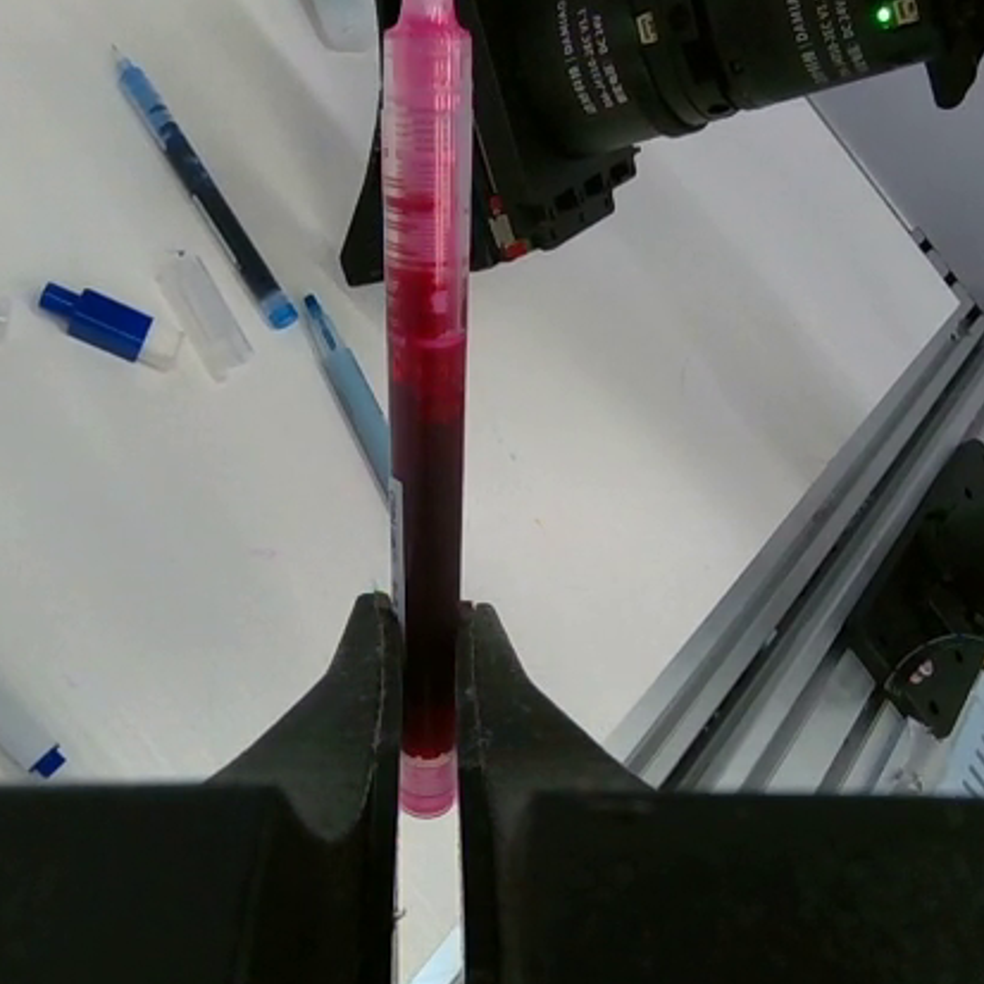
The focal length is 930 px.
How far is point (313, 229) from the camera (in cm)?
35.8
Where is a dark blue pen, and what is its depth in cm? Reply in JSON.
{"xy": [141, 94], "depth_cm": 33.5}
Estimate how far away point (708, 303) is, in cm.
47.1
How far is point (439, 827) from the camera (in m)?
0.095
